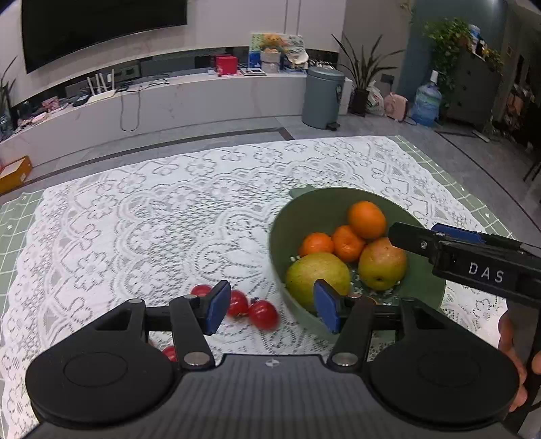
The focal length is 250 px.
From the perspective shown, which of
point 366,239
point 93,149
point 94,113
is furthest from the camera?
point 93,149

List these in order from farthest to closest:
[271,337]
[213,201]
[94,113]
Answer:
1. [94,113]
2. [213,201]
3. [271,337]

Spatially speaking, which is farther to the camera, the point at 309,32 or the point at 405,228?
the point at 309,32

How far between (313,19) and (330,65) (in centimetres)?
43.1

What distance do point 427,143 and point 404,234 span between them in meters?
2.051

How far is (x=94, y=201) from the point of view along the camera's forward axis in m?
0.388

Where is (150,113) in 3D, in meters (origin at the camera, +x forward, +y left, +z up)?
(1.376, 0.780, 0.719)

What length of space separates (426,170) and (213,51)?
1652 millimetres

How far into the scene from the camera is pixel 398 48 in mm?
1712

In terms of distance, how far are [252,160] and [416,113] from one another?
2319mm

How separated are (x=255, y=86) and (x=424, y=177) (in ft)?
4.459

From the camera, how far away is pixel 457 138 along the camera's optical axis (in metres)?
1.980

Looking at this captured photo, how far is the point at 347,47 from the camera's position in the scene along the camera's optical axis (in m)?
1.623

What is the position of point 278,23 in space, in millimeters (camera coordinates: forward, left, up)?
(1399, -45, 1475)

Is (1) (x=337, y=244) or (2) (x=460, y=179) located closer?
(1) (x=337, y=244)

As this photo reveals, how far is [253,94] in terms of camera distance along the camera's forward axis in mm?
1534

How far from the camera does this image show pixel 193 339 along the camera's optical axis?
71 millimetres

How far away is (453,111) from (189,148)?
8.917 ft

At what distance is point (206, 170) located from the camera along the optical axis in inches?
18.20

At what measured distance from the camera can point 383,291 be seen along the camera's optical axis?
0.939 ft

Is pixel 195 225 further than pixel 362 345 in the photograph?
Yes

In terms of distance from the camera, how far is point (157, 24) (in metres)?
1.088

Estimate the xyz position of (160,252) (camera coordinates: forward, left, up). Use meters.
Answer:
(0.323, 0.154, -0.037)
